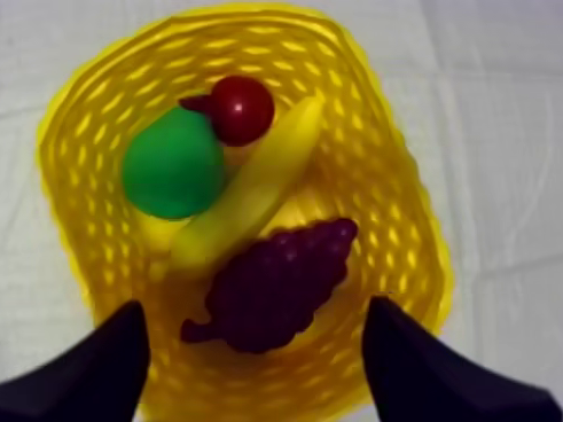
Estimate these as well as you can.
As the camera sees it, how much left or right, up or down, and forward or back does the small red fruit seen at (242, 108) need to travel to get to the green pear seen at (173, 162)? Left 0.039 m, down 0.037 m, back 0.023 m.
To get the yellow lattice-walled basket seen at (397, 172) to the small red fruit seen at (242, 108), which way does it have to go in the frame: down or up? Up.
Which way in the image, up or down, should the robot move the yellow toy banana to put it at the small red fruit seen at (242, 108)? Up.
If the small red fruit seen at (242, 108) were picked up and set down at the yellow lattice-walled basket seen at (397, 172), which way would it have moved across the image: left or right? Right.
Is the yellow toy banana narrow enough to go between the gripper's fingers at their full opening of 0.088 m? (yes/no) Yes.
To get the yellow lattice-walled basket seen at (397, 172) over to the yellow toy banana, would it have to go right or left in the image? Left.
